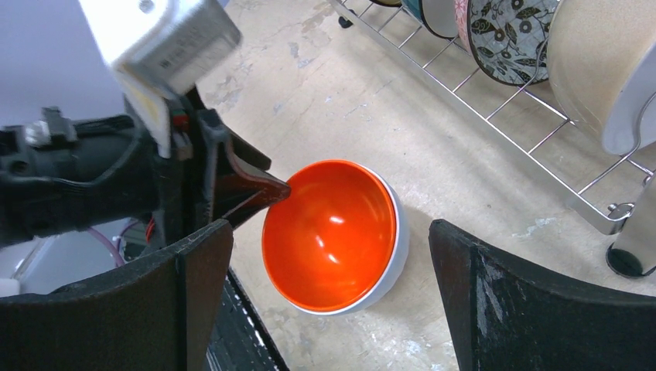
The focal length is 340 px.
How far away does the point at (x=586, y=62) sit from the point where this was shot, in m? 0.145
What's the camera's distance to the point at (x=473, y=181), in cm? 27.2
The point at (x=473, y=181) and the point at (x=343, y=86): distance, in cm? 19.5
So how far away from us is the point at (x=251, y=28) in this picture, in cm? 56.0
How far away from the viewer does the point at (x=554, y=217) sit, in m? 0.232
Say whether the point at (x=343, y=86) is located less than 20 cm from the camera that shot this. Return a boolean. false
